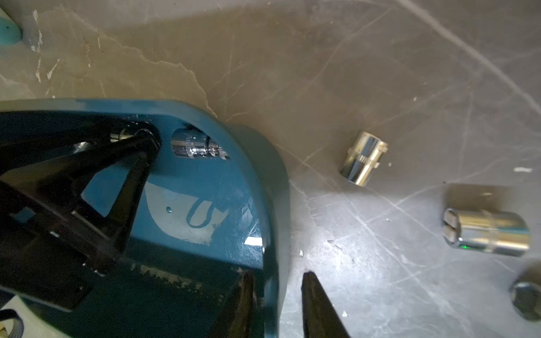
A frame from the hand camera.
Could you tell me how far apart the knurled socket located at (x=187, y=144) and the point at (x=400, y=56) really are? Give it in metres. Somewhere around 0.138 metres.
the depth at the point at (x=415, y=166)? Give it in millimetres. I'd estimate 113 millimetres.
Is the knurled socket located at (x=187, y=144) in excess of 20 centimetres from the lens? No
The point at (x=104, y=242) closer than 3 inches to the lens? No
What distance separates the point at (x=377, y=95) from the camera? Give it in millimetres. About 111 millimetres from the camera.
